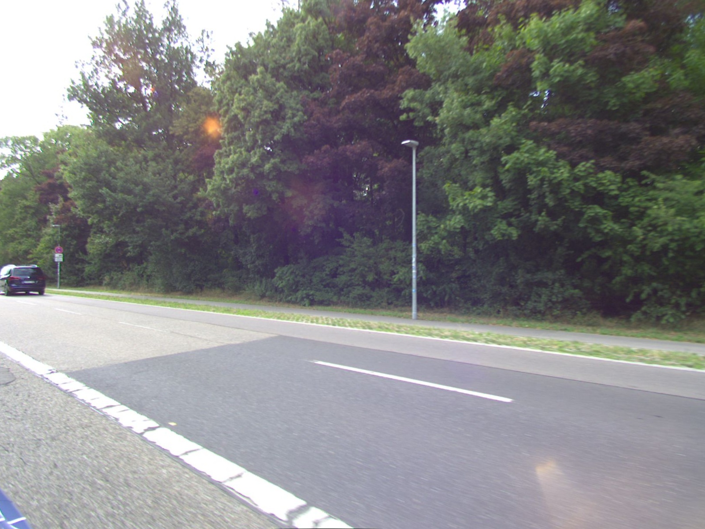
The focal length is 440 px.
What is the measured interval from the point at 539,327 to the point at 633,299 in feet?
7.99

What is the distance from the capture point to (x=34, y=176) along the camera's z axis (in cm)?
5316

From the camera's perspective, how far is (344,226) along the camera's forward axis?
21339 mm

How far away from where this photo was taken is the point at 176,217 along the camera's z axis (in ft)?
83.0

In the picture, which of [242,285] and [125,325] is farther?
[242,285]

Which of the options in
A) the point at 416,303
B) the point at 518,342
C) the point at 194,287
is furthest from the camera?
the point at 194,287

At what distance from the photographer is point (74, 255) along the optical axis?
37.9 m

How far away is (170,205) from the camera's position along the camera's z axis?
2485 centimetres

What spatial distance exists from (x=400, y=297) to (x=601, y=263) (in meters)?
7.10

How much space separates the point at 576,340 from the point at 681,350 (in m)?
1.69

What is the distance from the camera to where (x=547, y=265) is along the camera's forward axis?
13.2 m

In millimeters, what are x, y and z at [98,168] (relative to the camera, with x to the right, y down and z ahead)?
(-14768, -5440, 24857)

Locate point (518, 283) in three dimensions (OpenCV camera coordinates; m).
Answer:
(5.02, 0.55, 13.62)

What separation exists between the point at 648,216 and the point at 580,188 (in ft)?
5.48

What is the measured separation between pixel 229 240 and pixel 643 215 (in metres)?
21.2

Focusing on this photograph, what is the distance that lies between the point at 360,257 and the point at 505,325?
7435 millimetres

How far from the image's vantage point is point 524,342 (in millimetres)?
8533

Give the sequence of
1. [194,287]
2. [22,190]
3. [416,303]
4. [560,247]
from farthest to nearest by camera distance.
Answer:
[22,190] → [194,287] → [416,303] → [560,247]

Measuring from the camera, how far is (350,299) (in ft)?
59.2

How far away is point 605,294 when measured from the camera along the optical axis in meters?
14.6

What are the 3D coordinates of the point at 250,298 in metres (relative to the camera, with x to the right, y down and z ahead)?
(-5.21, 1.70, 22.28)

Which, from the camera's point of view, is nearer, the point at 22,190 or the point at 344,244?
the point at 344,244

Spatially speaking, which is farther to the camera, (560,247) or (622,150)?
(560,247)
